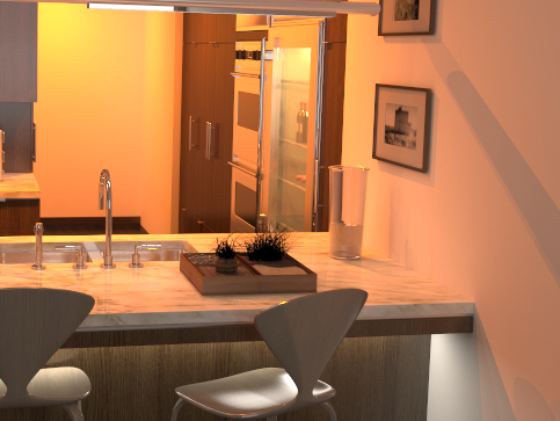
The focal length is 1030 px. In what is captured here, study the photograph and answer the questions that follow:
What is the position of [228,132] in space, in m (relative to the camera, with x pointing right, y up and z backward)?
(-0.33, 0.51, -6.70)

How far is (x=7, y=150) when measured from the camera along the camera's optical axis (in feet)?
20.3

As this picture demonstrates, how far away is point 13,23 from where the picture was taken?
566cm

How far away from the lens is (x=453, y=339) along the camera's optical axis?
11.5 feet

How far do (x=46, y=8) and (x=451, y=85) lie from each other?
21.8 feet

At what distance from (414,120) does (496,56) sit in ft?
1.98

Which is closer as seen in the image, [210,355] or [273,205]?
[210,355]

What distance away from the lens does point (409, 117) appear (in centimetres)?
380

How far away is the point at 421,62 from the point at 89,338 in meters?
1.57

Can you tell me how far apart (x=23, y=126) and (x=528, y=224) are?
3.93 meters

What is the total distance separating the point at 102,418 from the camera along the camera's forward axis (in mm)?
3390

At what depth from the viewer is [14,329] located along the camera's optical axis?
2.79m

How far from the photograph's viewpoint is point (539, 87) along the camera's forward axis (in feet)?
9.73

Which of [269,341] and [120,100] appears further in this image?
[120,100]

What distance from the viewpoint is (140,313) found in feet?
10.0

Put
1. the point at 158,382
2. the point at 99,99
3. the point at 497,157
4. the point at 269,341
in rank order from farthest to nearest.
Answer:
the point at 99,99 → the point at 158,382 → the point at 497,157 → the point at 269,341

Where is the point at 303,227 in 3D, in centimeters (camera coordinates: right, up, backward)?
(12, -9, -521)

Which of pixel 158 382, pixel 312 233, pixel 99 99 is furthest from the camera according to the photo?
pixel 99 99

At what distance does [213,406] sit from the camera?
299 cm

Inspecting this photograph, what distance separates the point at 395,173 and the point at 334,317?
118 centimetres

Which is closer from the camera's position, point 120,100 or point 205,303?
point 205,303

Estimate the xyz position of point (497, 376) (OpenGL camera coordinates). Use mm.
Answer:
(668, -509, -3229)

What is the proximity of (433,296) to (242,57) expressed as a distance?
10.3 ft
